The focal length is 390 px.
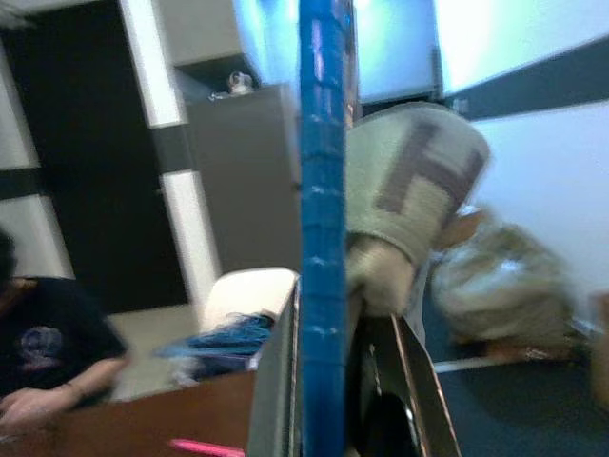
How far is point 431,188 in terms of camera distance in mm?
104

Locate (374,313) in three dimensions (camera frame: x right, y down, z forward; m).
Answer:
(0.015, 0.018, 0.084)

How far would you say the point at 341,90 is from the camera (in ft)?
0.216

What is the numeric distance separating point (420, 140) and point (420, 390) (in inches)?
2.79

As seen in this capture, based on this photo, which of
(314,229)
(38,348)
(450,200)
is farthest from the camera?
(38,348)

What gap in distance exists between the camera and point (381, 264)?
88 millimetres

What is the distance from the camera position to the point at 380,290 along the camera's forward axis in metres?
0.085

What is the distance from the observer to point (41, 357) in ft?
3.358

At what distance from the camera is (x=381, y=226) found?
94 millimetres

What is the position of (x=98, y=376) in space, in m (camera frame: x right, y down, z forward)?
(-0.559, 0.401, 1.064)

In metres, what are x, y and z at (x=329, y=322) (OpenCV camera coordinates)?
(0.004, 0.015, 0.063)

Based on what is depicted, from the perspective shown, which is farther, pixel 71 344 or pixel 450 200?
pixel 71 344

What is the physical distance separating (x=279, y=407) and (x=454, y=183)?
2.94 inches

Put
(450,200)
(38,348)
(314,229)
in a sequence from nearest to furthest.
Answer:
(314,229) < (450,200) < (38,348)

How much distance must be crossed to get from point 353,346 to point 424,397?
0.016m

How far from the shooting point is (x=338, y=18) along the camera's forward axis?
0.215ft

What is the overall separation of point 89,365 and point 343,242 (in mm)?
1263

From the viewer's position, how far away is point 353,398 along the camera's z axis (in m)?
0.074

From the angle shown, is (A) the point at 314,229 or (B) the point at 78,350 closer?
(A) the point at 314,229

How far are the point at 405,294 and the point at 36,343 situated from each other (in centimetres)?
121.3

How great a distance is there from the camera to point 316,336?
6.3 cm

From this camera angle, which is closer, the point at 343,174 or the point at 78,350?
the point at 343,174

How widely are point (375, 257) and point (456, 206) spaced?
0.035 metres
